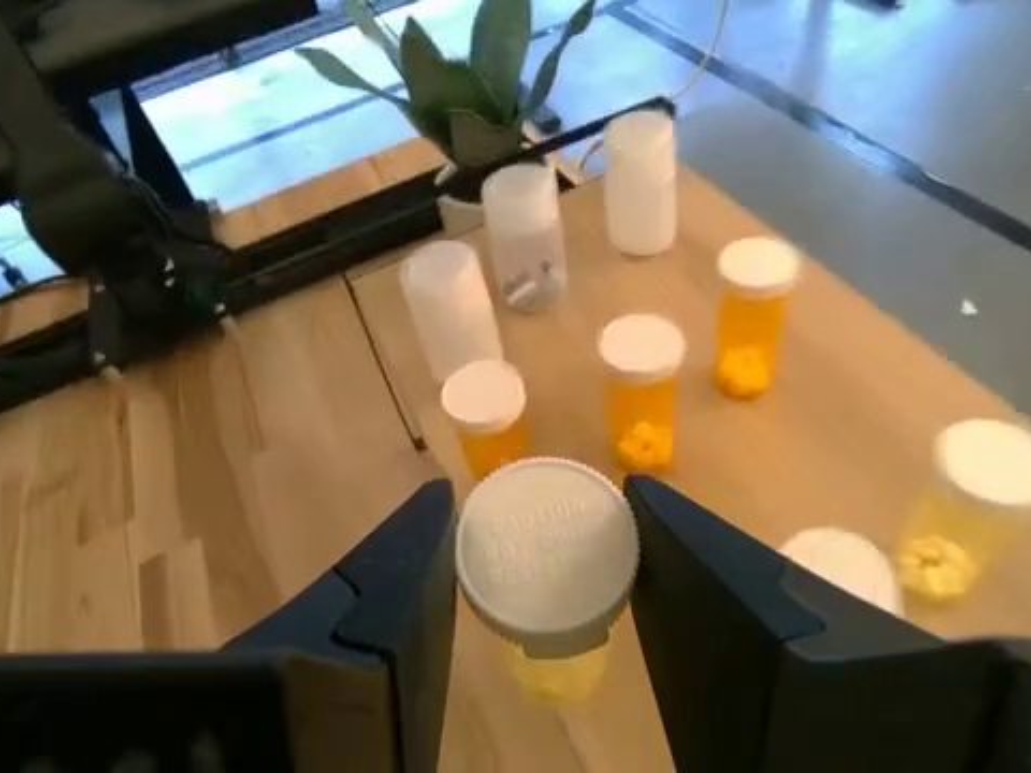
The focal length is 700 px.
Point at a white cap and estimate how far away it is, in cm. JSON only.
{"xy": [544, 527], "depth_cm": 9.7}
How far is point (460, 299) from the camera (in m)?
0.277
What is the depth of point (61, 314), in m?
0.665
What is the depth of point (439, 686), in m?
0.085
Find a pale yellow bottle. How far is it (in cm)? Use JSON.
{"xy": [997, 482], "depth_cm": 16.9}
